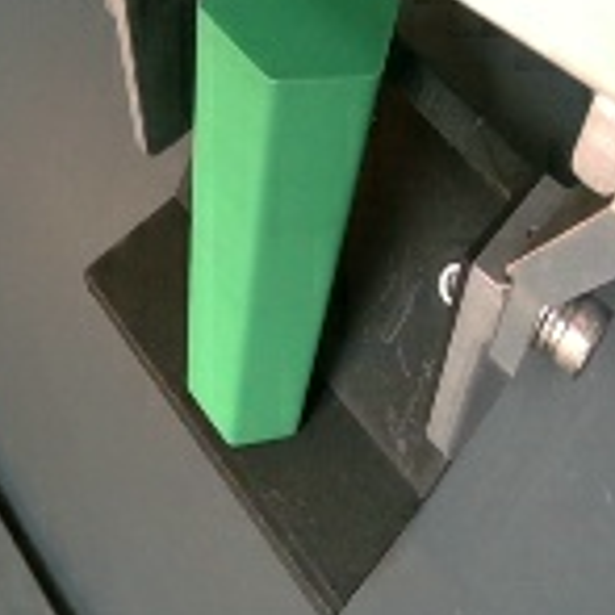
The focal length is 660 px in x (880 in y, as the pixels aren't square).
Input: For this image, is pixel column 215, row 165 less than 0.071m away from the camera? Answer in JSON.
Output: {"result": false}
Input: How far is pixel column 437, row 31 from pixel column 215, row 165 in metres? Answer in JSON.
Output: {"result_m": 0.091}
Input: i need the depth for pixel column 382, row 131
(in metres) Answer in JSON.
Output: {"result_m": 0.201}
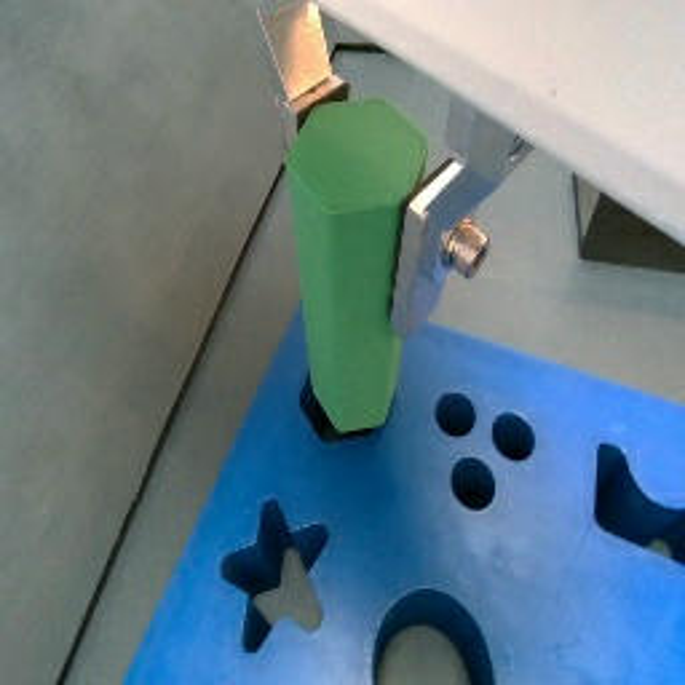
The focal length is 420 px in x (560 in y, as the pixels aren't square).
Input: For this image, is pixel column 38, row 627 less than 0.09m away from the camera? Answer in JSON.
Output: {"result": false}
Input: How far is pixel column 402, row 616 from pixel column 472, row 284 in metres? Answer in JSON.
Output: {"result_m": 0.185}
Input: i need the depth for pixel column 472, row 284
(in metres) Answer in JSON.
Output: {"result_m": 0.301}
